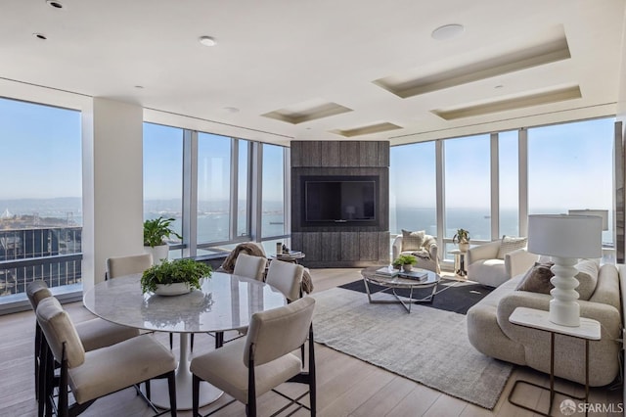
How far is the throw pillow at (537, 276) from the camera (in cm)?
286.1
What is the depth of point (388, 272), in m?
4.38
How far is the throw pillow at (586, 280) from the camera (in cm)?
268.4
